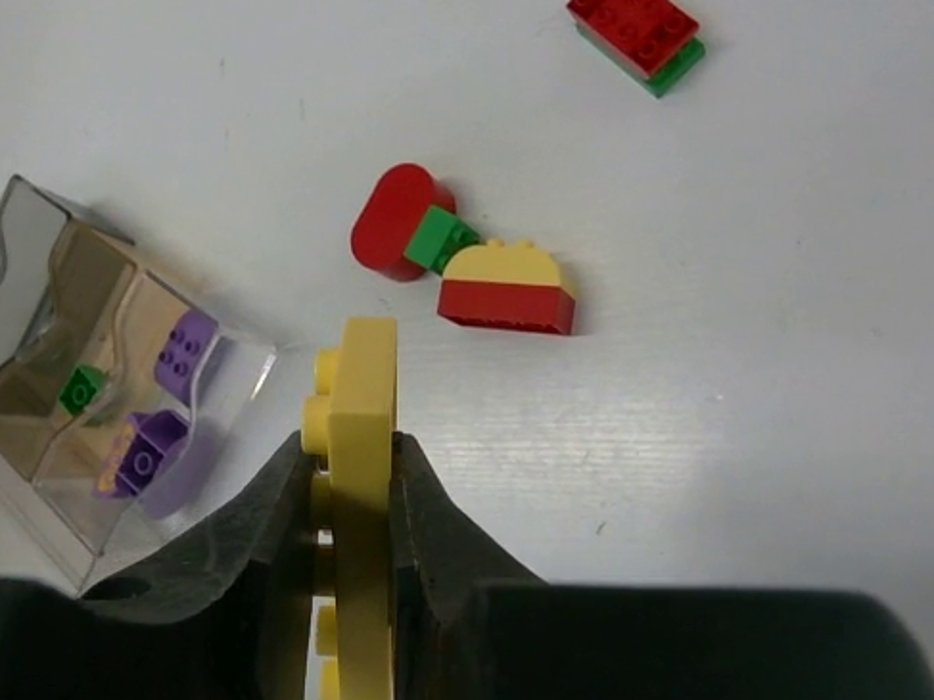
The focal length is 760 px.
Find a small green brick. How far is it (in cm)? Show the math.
Pixel: (440, 236)
Edges: (429, 268), (457, 218)
Apparent size = sqrt((457 - 429)**2 + (268 - 218)**2) = 57 px
Physical size ~ 3.0 cm
Depth = focal length * physical size / apparent size = 760 * 3.0 / 57 = 40.0 cm
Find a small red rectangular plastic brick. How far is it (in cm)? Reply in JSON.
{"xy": [628, 16], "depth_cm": 37.4}
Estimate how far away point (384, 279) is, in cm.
45.1
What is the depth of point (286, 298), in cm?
48.4
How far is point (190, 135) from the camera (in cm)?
54.9
